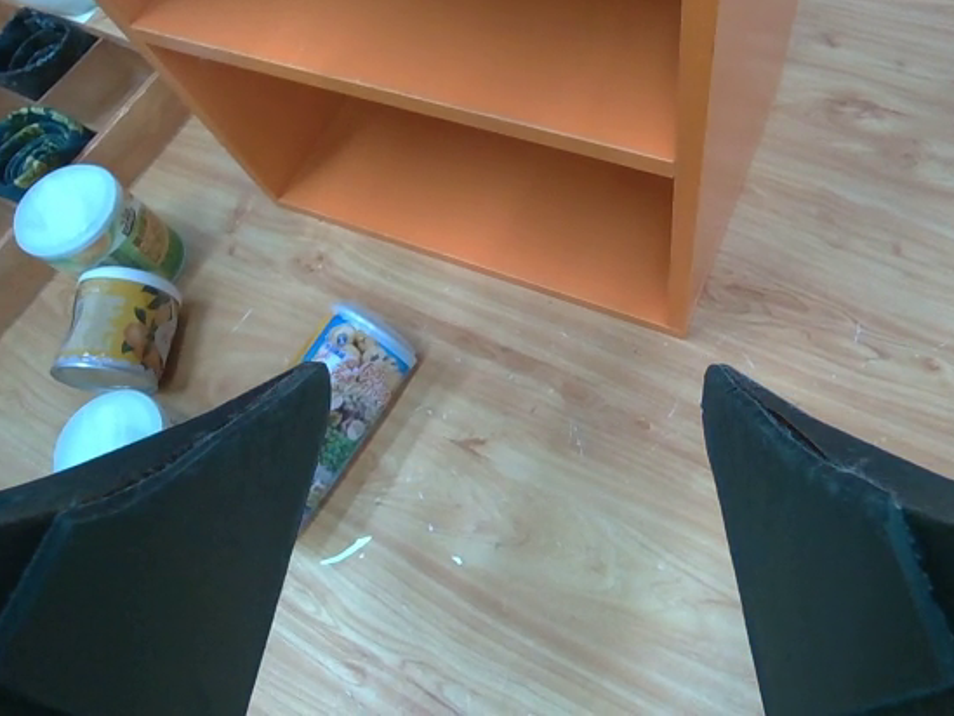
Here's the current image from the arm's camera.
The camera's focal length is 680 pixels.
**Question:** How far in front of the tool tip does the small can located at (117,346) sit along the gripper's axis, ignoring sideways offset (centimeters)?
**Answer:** About 17.9 centimeters along the axis.

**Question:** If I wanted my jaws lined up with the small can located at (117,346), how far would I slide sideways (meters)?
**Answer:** 0.275 meters to the left, approximately.

